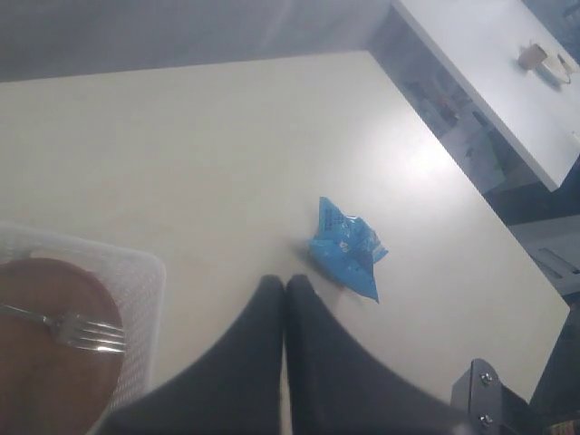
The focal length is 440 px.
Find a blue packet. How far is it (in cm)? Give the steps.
Pixel: (345, 246)
Edges: (332, 277), (364, 223)
Span in the image = √((364 − 332)² + (277 − 223)²) = 63 px
Actual span ≈ 8.3 cm
Depth = focal length × actual span ÷ span in the image = 440 × 8.3 ÷ 63 = 58.0 cm
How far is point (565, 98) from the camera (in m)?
1.643
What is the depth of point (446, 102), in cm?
145.5
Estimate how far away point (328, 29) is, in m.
1.267
